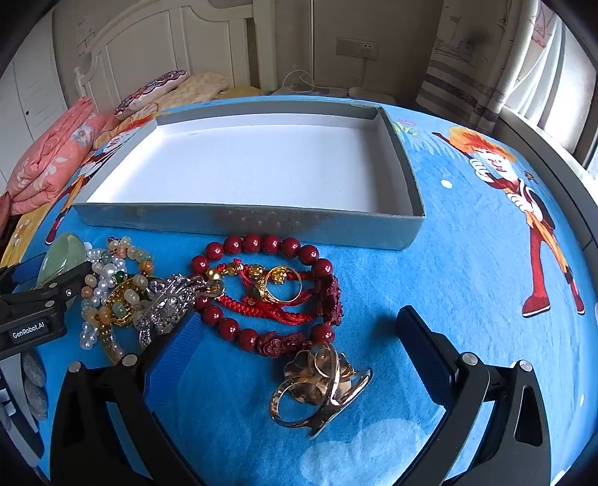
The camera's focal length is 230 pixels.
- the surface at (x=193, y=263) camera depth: 12.3 cm
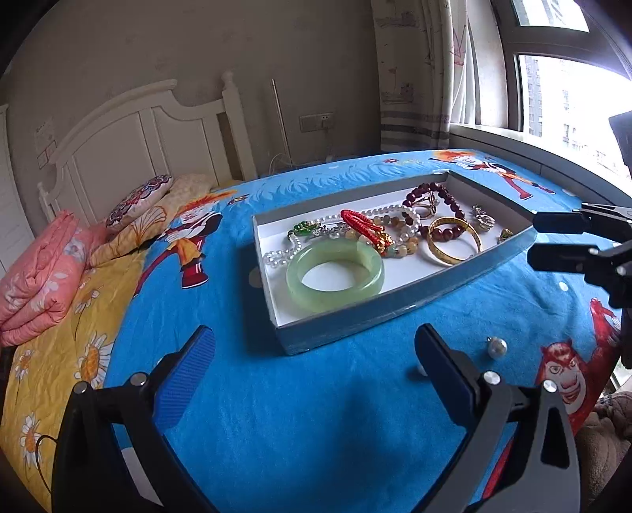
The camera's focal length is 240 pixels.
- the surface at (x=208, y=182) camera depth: 103.2 cm
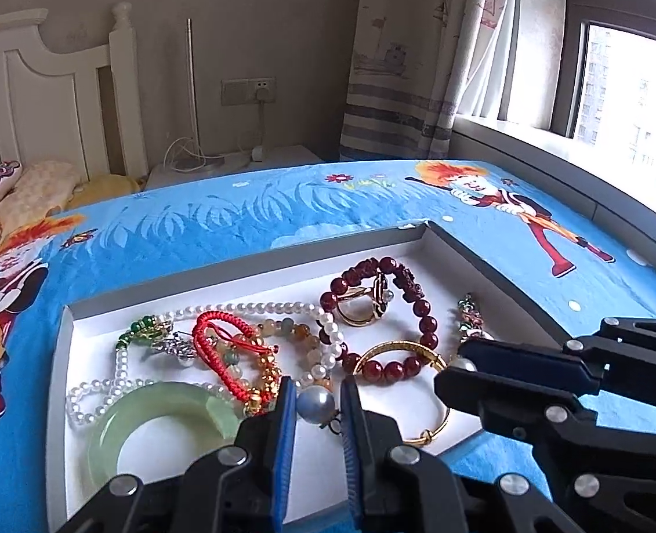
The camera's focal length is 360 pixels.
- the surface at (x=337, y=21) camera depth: 98.5 cm
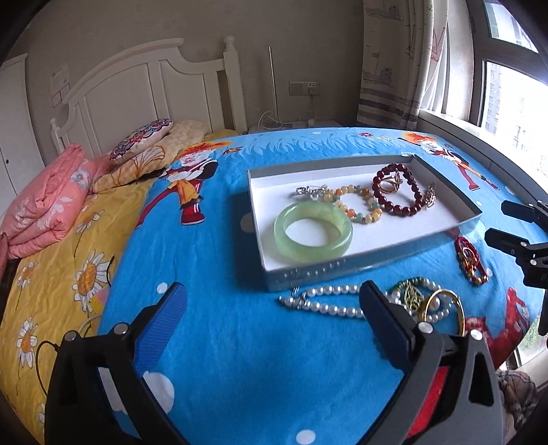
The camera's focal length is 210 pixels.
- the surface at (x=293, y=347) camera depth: 13.5 cm
